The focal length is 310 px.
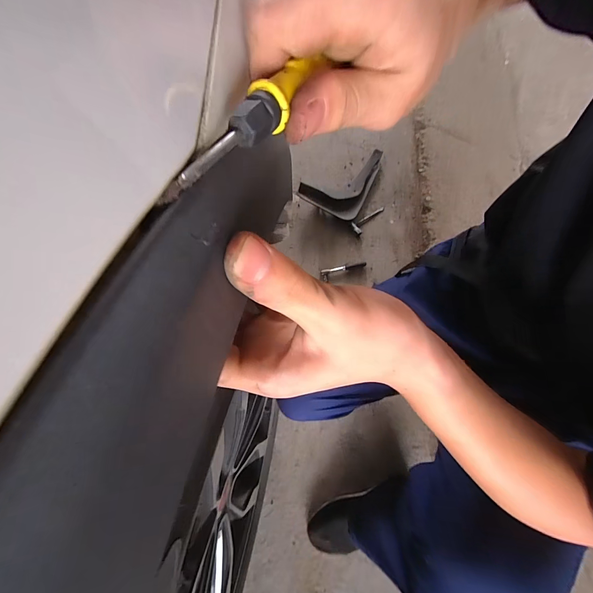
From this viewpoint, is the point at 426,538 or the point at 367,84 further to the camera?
the point at 426,538

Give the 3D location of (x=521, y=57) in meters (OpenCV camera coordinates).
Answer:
(1.000, -1.061, 1.353)

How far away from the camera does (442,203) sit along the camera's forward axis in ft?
3.308

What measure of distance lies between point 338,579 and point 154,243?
0.895 m

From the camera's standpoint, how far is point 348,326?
144 millimetres

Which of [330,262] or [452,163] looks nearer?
[330,262]

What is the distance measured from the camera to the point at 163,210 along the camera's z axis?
0.258 ft

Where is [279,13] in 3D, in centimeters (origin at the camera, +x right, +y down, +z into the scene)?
(-0.6, -10.0, 10.8)

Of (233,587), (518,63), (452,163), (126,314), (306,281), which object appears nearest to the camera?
(126,314)

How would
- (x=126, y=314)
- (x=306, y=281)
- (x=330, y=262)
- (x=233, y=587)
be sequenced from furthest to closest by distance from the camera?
(x=330, y=262) → (x=233, y=587) → (x=306, y=281) → (x=126, y=314)

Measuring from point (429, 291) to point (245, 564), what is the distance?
0.599 metres

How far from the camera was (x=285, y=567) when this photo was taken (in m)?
0.691

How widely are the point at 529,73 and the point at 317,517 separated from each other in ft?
6.431

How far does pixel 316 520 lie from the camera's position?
686mm

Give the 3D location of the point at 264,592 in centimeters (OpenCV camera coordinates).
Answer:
(-7.0, 65.6, 67.7)

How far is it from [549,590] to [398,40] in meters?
0.436

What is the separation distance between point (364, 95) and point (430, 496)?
0.409 metres

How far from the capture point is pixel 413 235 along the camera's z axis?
0.981 m

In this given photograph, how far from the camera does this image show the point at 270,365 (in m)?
0.159

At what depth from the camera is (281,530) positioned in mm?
717

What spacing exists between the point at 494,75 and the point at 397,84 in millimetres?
1788

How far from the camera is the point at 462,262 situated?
0.499 meters

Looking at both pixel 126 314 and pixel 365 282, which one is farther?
pixel 365 282
